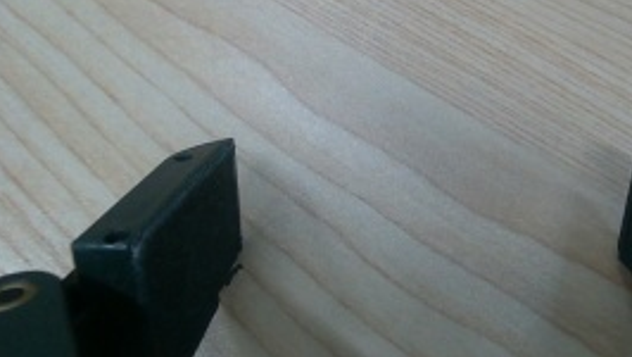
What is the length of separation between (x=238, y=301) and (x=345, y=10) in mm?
75

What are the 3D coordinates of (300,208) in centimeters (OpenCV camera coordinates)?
(-0.3, 0.6, 10.9)

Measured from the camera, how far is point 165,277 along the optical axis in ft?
0.230

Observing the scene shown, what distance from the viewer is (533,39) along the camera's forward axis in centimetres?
11.9

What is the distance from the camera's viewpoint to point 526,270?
0.319ft

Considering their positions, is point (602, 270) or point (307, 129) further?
point (307, 129)

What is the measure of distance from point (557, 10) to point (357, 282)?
0.277 ft

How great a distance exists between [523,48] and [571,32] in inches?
0.53

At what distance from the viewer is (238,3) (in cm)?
13.4

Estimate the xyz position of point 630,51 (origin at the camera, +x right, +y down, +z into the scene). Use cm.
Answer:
(7.6, -3.1, 11.5)

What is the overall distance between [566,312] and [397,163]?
0.044 m

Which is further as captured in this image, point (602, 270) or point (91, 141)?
point (91, 141)

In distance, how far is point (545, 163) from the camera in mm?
106

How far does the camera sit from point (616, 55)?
0.115m

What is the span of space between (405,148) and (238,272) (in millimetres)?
43

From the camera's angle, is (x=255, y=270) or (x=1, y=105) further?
(x=1, y=105)

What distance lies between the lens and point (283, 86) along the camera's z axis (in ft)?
0.400

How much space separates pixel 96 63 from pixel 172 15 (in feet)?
0.071

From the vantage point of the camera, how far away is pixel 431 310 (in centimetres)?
9.7

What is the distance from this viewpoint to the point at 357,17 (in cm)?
12.8

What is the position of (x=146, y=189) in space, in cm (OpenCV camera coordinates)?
(-2.4, 0.1, 7.6)
